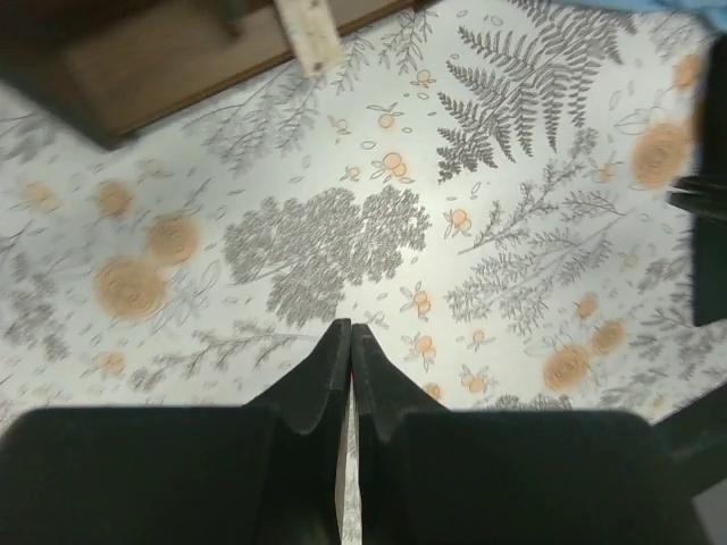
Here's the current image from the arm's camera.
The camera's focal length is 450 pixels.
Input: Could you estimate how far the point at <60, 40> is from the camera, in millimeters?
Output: around 184 mm
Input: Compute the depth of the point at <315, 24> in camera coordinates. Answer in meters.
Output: around 0.193 m
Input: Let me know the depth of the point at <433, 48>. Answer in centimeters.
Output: around 25.9 cm
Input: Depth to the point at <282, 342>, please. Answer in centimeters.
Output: around 30.1 cm
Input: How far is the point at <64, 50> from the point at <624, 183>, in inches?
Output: around 13.4 in
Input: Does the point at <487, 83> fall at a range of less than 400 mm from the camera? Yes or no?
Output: yes
